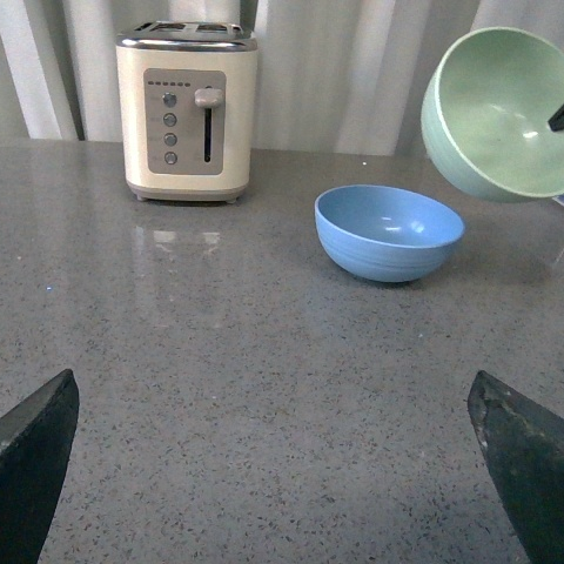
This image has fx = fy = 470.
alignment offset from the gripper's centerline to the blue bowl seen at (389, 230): 162 millimeters to the right, 121 millimeters down
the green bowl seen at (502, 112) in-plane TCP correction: 232 millimeters to the right and 1 millimeter up
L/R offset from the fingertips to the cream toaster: 48 millimeters to the left
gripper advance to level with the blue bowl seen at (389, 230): 372 millimeters
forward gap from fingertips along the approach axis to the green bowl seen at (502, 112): 347 millimeters
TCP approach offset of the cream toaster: 442 millimeters
